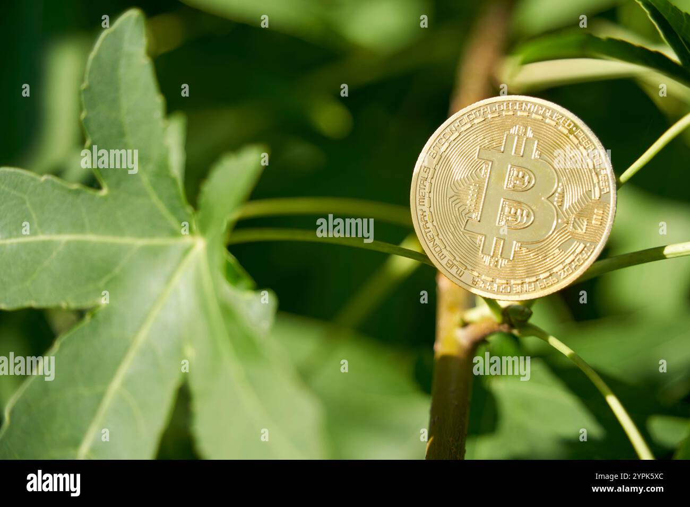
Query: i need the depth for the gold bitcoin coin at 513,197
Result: 18.6 cm.
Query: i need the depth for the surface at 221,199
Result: 21.2 cm.
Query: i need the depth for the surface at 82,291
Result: 21.6 cm.
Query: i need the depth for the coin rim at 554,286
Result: 18.0 cm.
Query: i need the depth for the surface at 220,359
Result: 21.5 cm.
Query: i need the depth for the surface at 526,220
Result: 18.5 cm.
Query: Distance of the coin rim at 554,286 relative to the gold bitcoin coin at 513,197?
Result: 1.9 cm.
